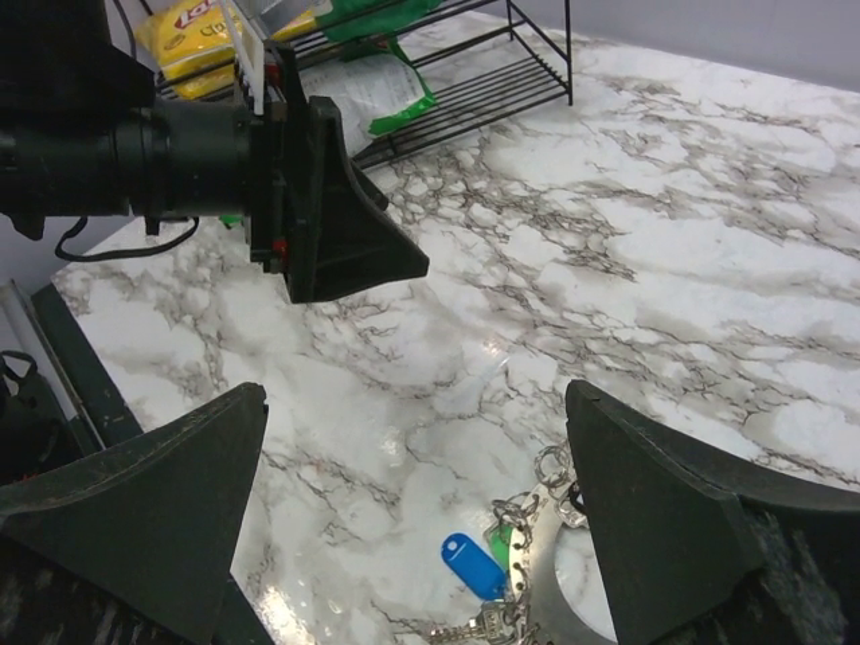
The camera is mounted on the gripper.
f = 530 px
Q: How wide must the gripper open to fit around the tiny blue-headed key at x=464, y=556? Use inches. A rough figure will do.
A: 1 in wide.
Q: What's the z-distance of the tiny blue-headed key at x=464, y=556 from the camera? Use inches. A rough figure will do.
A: 13 in, roughly.
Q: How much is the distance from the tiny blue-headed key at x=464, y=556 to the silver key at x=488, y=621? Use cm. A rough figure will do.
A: Estimated: 4 cm.
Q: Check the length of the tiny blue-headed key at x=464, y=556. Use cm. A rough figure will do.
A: Probably 5 cm.
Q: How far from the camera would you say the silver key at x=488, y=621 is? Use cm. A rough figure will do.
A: Roughly 31 cm.
